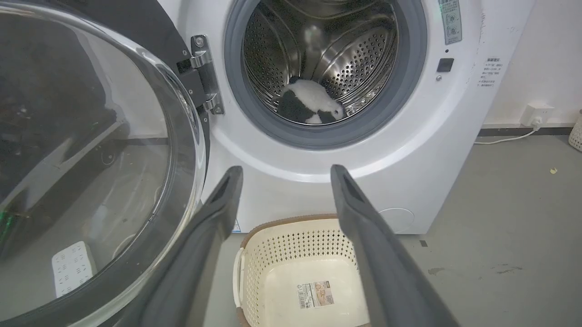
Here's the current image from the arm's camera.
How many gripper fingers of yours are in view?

Two

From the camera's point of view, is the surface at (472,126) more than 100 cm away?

no

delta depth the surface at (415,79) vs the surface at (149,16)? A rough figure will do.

12 cm

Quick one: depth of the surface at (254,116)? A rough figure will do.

44 cm

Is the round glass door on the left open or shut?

The round glass door is open.

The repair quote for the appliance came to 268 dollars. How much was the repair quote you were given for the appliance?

The repair quote was 268 dollars.

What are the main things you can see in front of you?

Washing machine, basket, black-and-white item, power strip, wall plug

